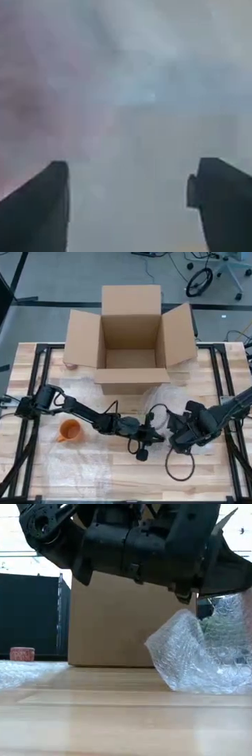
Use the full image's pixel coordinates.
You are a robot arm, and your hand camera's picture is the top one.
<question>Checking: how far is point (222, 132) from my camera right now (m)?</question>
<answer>It's 0.295 m away.</answer>
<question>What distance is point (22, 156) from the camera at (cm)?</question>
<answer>It's 26.5 cm away.</answer>
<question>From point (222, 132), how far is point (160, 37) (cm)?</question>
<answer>That's roughly 7.7 cm.</answer>
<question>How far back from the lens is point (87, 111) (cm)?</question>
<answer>I'd estimate 26.8 cm.</answer>
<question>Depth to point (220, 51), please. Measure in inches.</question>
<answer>That's 11.1 in.</answer>
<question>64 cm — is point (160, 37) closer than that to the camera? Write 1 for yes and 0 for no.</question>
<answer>1</answer>
